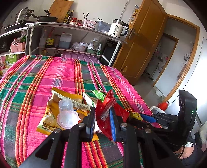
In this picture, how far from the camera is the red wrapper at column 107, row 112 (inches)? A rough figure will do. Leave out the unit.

5

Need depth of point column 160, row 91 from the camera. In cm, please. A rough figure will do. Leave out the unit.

202

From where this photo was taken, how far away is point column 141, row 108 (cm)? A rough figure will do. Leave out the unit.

26

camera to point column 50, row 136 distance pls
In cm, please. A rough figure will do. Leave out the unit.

5

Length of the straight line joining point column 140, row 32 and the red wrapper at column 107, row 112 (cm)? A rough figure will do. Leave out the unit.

126

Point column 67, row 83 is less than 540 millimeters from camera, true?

yep

